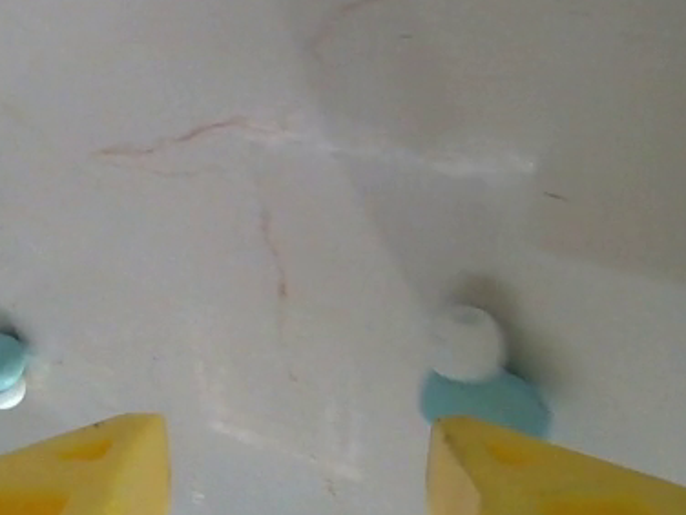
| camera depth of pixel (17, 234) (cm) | 16.3 |
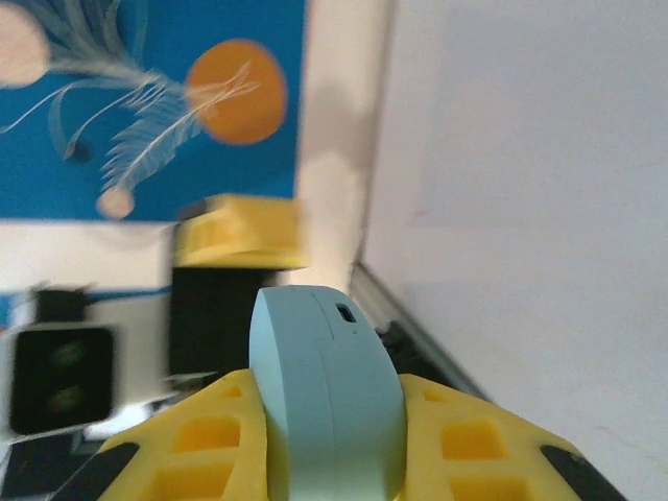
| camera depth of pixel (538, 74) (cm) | 36.3 |
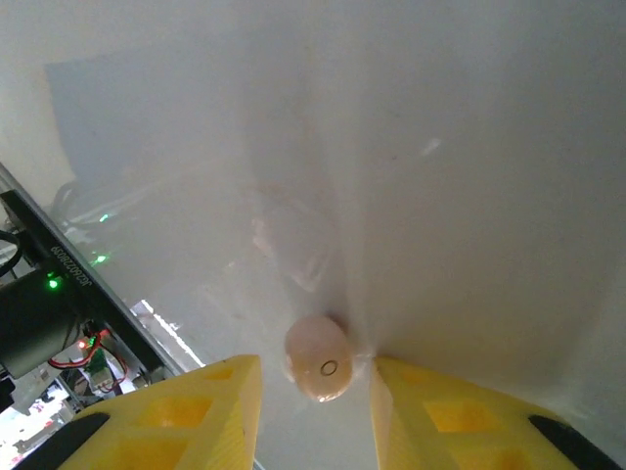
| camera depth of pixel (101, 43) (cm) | 10.3 |
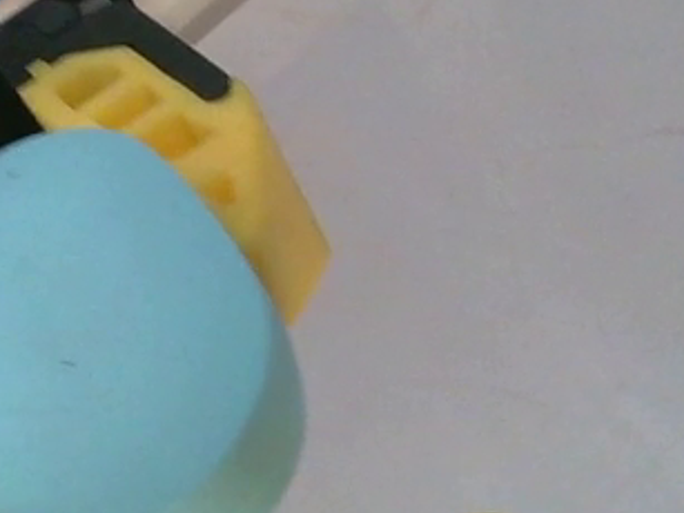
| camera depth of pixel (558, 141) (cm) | 51.9 |
